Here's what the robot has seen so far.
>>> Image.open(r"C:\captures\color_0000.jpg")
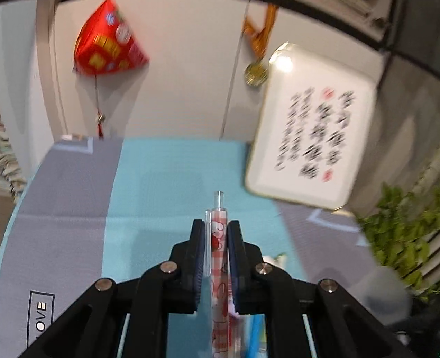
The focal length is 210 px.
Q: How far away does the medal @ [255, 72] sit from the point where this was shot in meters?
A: roughly 0.514m
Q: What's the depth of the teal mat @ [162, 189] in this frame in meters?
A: roughly 0.312m
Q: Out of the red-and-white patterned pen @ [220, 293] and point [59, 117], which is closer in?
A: the red-and-white patterned pen @ [220, 293]
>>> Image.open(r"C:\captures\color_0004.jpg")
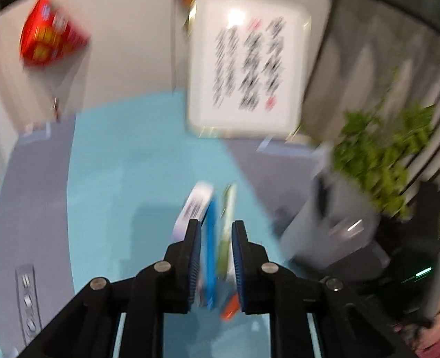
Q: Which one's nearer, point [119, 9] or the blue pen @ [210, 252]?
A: the blue pen @ [210, 252]
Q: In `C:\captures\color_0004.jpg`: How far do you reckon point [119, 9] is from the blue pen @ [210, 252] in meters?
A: roughly 0.567m
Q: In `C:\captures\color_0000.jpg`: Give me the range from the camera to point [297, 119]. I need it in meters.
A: roughly 0.297m
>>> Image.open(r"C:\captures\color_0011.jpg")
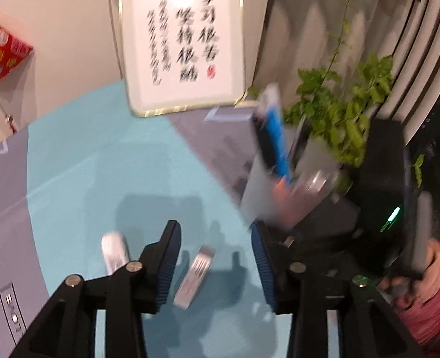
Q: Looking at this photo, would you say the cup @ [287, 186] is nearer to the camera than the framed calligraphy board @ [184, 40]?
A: yes
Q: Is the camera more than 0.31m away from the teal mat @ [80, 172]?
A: no
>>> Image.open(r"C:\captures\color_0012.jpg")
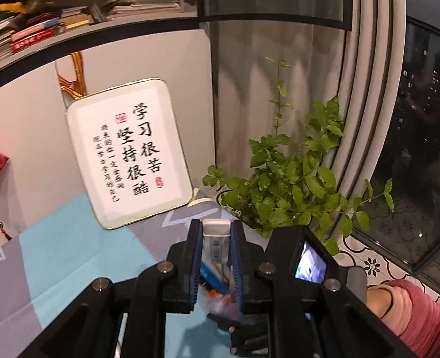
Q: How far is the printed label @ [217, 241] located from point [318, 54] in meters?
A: roughly 0.650m
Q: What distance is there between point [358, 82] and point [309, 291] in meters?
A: roughly 0.585m
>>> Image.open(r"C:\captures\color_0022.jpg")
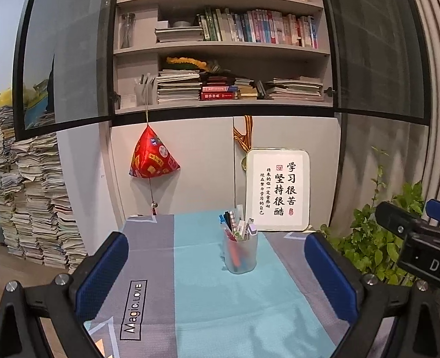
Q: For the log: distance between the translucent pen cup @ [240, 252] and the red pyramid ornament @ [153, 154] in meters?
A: roughly 0.472m
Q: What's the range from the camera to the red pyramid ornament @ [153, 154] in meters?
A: roughly 0.718m
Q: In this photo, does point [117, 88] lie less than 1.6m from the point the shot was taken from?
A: yes
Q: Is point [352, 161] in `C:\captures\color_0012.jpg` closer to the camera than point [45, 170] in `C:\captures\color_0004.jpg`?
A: no
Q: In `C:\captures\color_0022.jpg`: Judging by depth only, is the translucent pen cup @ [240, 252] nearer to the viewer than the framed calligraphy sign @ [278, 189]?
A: yes
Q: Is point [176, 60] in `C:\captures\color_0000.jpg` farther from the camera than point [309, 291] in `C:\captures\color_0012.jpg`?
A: yes
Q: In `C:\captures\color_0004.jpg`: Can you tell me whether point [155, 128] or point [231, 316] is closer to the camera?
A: point [231, 316]
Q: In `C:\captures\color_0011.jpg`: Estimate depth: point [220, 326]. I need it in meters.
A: roughly 0.165m
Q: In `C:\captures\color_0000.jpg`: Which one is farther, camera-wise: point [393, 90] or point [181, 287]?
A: point [393, 90]
